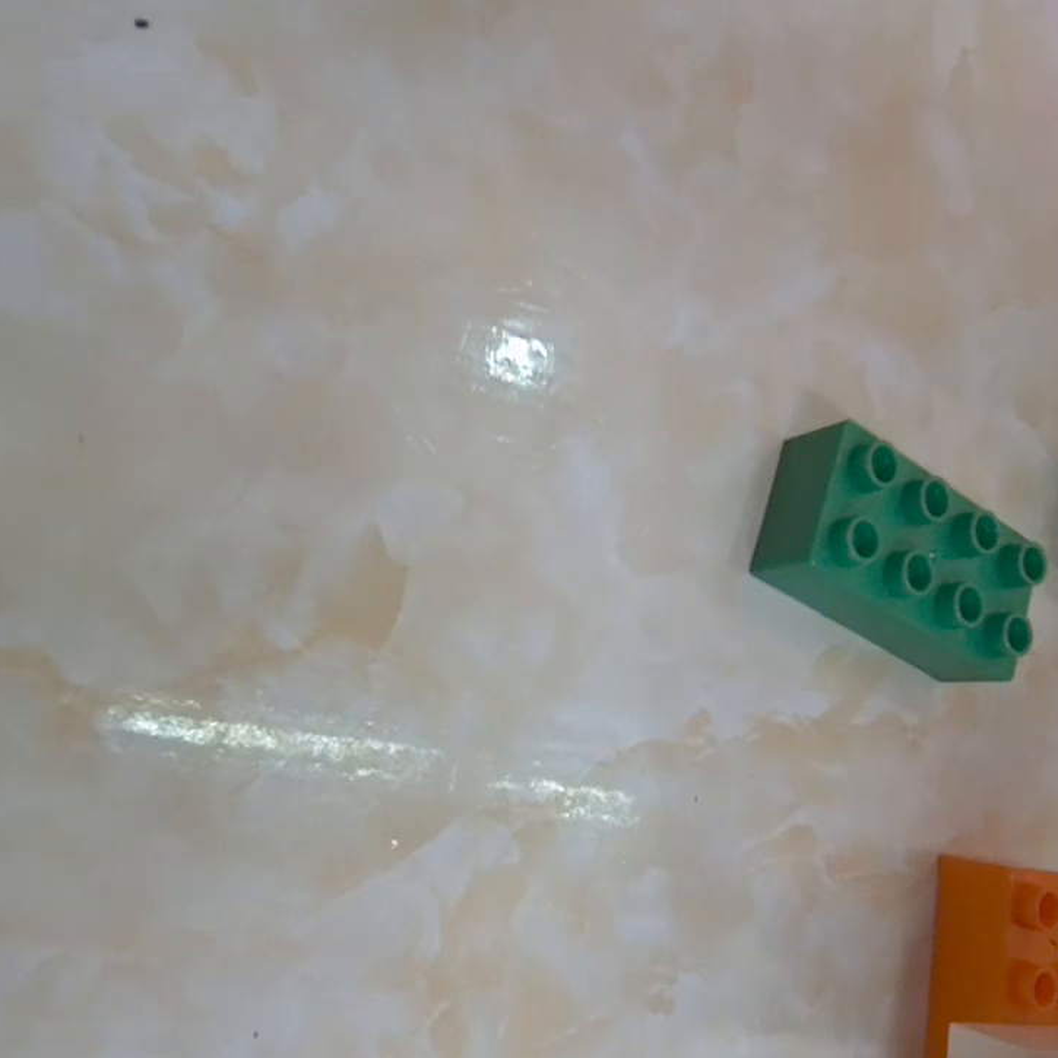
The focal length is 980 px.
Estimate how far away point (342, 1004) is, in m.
0.174
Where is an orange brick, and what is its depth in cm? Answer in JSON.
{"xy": [1020, 924], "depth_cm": 22.2}
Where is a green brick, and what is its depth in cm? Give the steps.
Position in the image: (883, 547)
Endpoints: (774, 482), (1031, 627)
Size in pixels = √((1031 - 774)² + (627 - 482)²) = 295 px
Real size ≈ 6.6 cm
Depth = focal length · real size / size in pixels = 980 · 6.6 / 295 = 21.9 cm
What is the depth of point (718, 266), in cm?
21.7
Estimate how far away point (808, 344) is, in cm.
22.7
